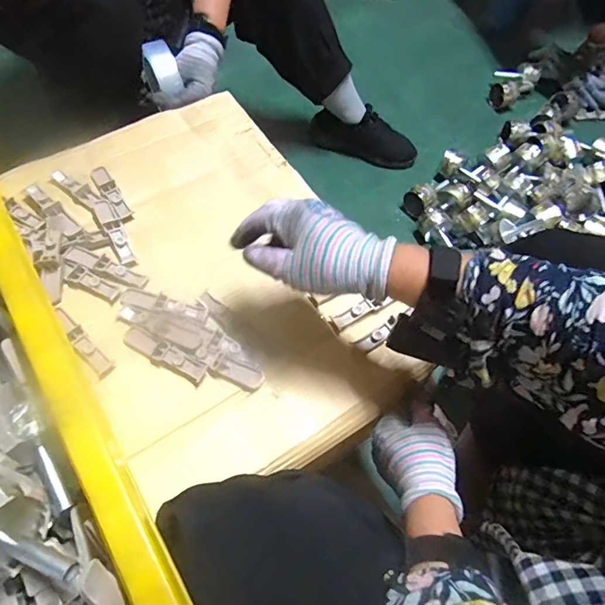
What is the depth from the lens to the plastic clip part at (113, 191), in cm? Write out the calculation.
Edge pixels: (95, 168), (126, 220)
Actual size parallel to the image plane: about 7.8 cm
Apparent size = sqrt((126 - 95)^2 + (220 - 168)^2) = 61 px
Focal length: about 440 px
Distance from the camera = focal length * actual size / apparent size = 440 * 7.8 / 61 = 56.3 cm
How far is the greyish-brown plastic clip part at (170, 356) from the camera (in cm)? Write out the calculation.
Edge pixels: (125, 334), (204, 377)
Actual size parallel to the image plane: about 9.4 cm
Apparent size = sqrt((204 - 125)^2 + (377 - 334)^2) = 90 px
Distance from the camera = focal length * actual size / apparent size = 440 * 9.4 / 90 = 46.0 cm
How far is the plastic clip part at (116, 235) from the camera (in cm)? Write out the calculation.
Edge pixels: (97, 200), (131, 264)
Actual size parallel to the image plane: about 8.7 cm
Apparent size = sqrt((131 - 97)^2 + (264 - 200)^2) = 72 px
Distance from the camera = focal length * actual size / apparent size = 440 * 8.7 / 72 = 53.2 cm
